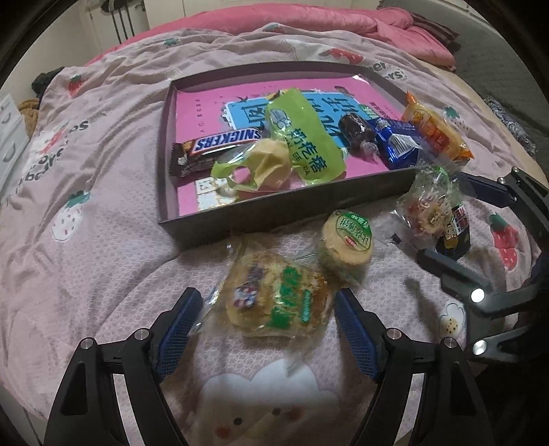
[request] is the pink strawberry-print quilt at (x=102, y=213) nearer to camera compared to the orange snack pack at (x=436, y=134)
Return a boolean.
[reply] True
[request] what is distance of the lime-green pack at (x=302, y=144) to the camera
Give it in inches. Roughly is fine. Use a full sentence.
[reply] The depth of the lime-green pack at (x=302, y=144) is 6 inches.
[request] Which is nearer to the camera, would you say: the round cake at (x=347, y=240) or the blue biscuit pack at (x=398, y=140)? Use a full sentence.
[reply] Between the round cake at (x=347, y=240) and the blue biscuit pack at (x=398, y=140), the one closer to the camera is the round cake.
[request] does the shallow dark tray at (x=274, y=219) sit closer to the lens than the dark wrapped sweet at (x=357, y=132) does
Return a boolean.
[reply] True
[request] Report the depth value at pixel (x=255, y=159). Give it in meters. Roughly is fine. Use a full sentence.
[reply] The z-distance from the camera to pixel (x=255, y=159) is 0.13 meters.
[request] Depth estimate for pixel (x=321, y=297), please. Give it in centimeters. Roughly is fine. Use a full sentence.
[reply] Pixel (x=321, y=297) lies at roughly 11 centimeters from the camera.
